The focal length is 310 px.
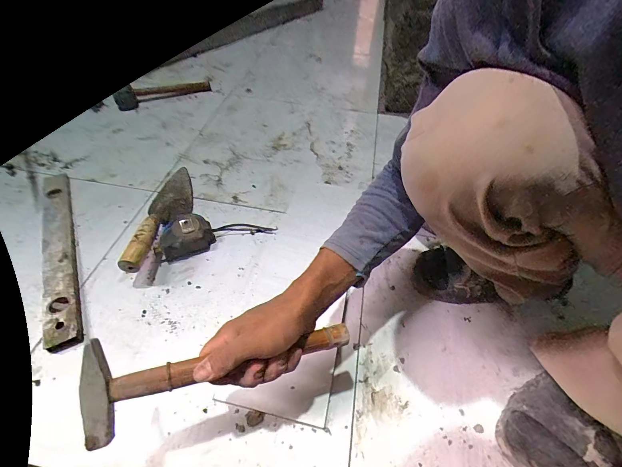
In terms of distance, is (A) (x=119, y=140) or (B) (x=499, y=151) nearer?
(B) (x=499, y=151)

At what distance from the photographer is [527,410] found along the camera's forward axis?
16.41 inches

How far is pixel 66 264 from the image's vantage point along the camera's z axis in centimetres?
57.0

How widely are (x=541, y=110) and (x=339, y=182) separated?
1.904ft

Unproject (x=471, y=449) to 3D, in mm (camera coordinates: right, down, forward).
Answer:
(220, 296, 421)

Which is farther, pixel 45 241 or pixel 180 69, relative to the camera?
pixel 180 69

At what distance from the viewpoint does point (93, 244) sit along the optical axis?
64.2cm

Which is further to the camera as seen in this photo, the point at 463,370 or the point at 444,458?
the point at 463,370

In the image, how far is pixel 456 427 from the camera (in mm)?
438

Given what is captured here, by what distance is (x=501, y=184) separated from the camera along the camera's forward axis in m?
0.207

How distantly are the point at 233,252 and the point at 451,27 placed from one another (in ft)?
1.679

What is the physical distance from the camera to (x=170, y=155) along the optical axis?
88.8 cm

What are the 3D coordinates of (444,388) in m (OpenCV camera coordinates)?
(0.205, 0.237, 0.472)

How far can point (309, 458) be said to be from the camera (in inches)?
16.05

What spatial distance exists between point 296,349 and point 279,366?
0.084ft

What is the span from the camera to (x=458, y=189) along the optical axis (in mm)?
222

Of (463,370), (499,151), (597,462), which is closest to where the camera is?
(499,151)

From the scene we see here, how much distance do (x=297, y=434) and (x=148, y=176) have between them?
2.401 ft

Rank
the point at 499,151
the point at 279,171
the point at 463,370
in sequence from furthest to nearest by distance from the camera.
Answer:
the point at 279,171, the point at 463,370, the point at 499,151

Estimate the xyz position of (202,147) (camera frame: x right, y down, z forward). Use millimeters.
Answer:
(-312, -247, 883)

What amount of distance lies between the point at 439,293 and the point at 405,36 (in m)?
0.748

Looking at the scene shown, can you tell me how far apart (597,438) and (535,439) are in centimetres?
6.8

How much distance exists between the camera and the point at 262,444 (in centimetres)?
41.3
